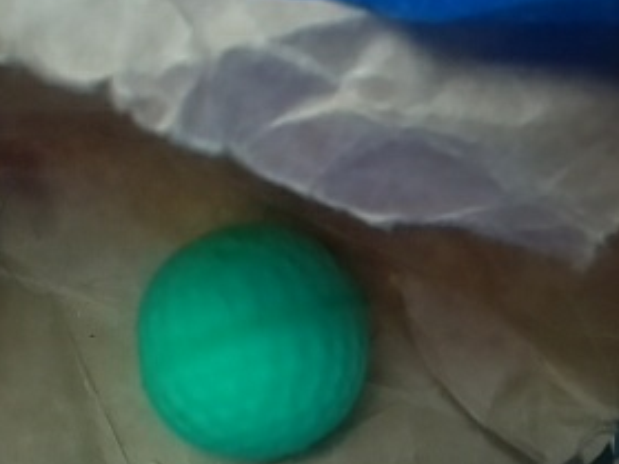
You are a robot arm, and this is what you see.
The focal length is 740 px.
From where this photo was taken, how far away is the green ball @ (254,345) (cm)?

11 centimetres

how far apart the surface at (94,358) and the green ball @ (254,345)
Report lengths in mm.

39 millimetres

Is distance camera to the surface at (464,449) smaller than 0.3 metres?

yes

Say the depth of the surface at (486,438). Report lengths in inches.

5 inches

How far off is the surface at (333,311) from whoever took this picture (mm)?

122 millimetres

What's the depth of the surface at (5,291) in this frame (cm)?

14 centimetres

